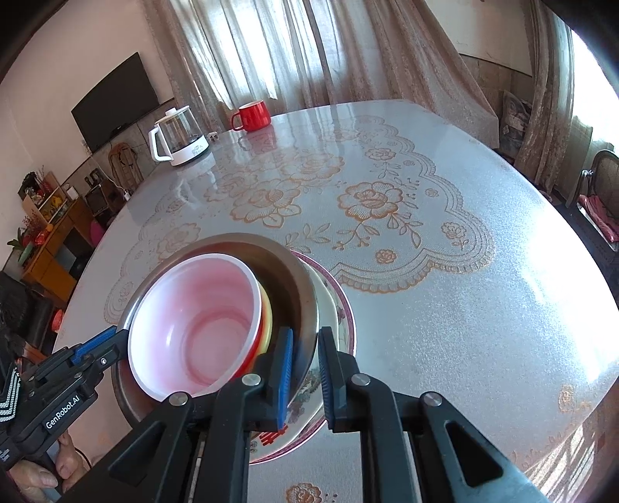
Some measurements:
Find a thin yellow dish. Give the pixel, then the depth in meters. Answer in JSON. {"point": [265, 310], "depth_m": 0.140}
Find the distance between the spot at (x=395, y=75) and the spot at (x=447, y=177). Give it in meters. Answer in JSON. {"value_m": 1.501}
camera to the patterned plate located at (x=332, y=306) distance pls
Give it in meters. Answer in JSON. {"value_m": 0.167}
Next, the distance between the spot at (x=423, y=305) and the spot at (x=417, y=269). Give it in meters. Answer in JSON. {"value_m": 0.041}
